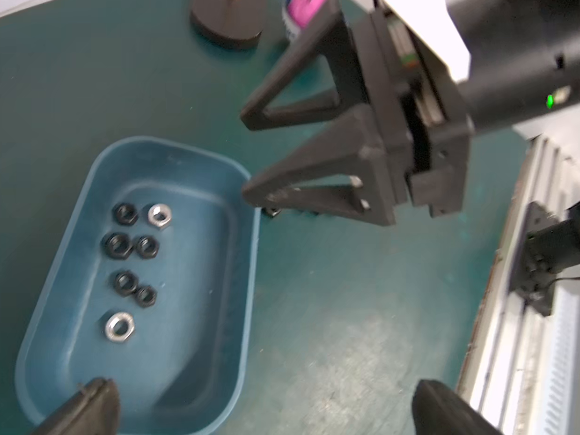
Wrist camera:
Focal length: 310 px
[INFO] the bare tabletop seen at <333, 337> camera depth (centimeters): 36.3
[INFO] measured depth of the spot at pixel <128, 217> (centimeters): 32.7
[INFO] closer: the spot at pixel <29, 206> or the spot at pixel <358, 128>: spot at pixel <358, 128>
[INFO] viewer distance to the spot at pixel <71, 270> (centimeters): 25.4
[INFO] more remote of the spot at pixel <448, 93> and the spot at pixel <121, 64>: spot at pixel <121, 64>
